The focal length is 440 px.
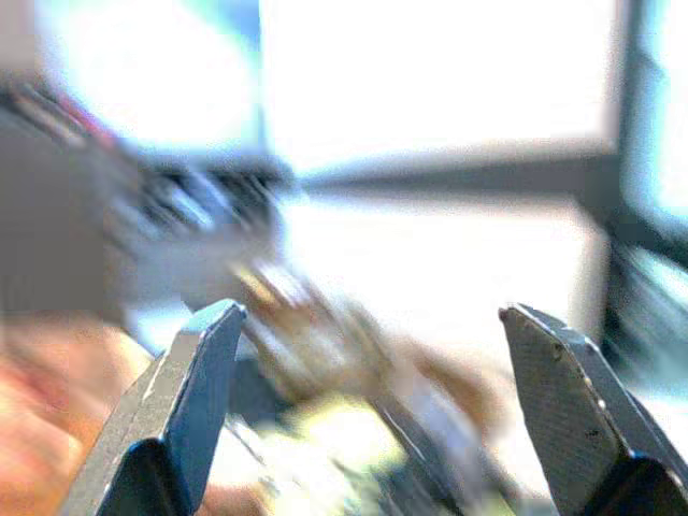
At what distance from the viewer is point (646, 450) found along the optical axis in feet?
0.211

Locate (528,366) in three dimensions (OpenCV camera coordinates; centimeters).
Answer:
(4.0, 2.4, 9.8)

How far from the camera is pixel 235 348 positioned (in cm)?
10.8

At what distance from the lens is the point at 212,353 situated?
0.278 ft

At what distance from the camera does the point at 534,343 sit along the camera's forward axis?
92 millimetres

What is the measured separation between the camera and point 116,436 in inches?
2.60

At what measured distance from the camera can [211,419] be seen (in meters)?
0.084

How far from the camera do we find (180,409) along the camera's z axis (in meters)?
0.069

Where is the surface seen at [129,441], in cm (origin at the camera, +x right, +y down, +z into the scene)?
(-3.2, 2.7, 6.5)

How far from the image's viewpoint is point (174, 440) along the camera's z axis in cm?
6.6

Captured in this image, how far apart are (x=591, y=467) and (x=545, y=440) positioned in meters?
0.018

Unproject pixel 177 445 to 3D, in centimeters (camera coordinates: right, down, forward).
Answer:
(-2.6, 2.9, 6.7)

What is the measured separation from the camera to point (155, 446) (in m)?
0.064

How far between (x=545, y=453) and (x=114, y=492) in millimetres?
78
